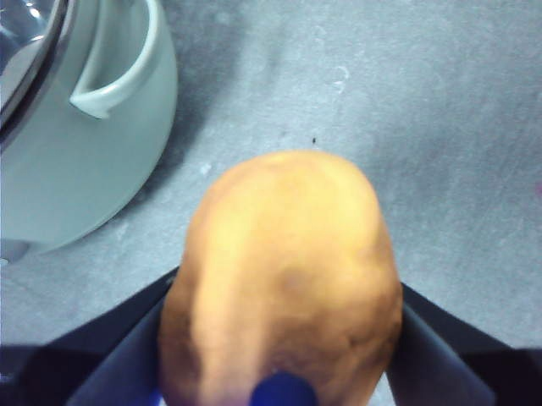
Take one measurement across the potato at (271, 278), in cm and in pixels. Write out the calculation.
Real size ≈ 5.4 cm
Opposite edges: (176, 278), (398, 278)
Size in pixels = 398 − 176 = 222 px
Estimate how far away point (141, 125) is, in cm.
24.1
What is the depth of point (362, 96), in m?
0.290
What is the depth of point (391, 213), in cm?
27.3
